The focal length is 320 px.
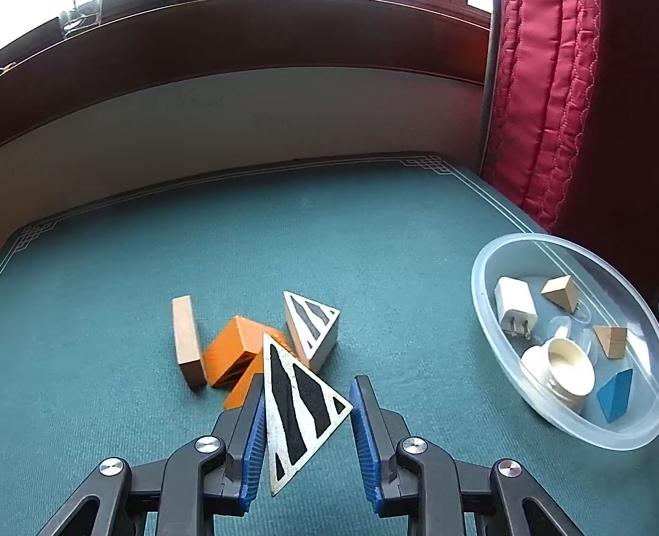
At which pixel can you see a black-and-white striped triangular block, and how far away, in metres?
(297, 411), 0.095 metres

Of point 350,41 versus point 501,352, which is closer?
point 501,352

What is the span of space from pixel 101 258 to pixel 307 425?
0.32 m

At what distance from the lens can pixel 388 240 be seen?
31.8cm

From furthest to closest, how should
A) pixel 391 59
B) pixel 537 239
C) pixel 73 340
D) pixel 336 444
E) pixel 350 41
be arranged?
1. pixel 391 59
2. pixel 350 41
3. pixel 537 239
4. pixel 73 340
5. pixel 336 444

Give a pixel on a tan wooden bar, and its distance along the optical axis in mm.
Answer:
(187, 346), 180 mm

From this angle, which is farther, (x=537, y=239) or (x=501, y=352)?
(x=537, y=239)

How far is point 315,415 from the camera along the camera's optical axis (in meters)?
0.09

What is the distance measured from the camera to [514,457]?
15.0 cm

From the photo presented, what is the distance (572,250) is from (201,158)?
1.621 ft

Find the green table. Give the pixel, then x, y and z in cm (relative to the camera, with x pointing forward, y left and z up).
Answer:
(98, 269), at (27.6, 24.1, 0.4)

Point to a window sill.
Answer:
[203,49]

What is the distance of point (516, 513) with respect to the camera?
0.154 feet

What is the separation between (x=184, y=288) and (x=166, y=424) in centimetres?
12.6

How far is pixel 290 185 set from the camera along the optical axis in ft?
1.35

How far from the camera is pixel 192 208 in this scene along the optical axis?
1.207 feet

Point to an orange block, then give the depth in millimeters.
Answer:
[234,351], 183 millimeters

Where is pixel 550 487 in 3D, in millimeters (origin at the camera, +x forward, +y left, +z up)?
(130, -142, -130)

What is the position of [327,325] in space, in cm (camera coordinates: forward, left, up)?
(19.3, 0.1, -3.5)

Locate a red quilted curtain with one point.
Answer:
(549,80)

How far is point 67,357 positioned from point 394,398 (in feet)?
0.83

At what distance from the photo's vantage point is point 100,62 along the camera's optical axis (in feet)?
0.92

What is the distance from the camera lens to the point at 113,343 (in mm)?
207
